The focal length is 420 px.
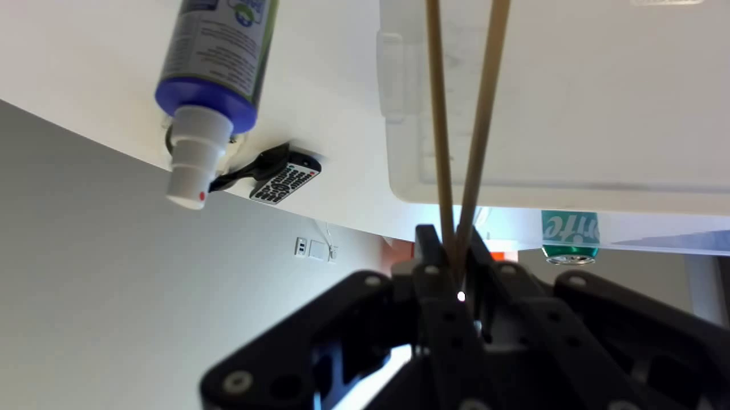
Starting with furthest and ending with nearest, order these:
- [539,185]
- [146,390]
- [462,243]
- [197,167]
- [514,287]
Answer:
[146,390] > [539,185] > [197,167] > [462,243] > [514,287]

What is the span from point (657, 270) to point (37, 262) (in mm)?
2581

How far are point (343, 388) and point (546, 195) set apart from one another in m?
0.254

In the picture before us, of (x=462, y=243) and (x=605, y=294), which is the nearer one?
(x=605, y=294)

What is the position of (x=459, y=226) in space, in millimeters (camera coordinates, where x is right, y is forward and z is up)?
(33, 150, -7)

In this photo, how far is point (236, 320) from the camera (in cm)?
230.5

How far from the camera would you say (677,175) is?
0.973ft

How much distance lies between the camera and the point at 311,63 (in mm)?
390

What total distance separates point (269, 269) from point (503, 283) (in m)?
2.502

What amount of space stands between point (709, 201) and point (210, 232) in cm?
222.0

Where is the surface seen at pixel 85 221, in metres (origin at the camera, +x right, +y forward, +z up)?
(-1.200, 1.775, -0.063)

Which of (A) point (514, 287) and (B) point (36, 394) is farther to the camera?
(B) point (36, 394)

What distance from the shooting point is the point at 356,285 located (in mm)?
118

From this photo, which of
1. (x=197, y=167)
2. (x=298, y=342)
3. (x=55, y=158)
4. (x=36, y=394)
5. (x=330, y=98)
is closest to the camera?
(x=298, y=342)

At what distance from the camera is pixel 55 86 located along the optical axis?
1.552 ft

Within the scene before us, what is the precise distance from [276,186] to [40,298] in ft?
5.015

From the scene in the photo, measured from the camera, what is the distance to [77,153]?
178.1 cm

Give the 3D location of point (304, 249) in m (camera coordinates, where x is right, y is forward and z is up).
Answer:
(-0.419, 2.763, -0.283)

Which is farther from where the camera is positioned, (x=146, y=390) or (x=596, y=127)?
(x=146, y=390)

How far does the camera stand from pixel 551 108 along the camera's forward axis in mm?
288

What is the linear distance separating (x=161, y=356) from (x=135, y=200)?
743 millimetres

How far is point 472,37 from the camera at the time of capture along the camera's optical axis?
0.269m

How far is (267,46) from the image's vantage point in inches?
9.25
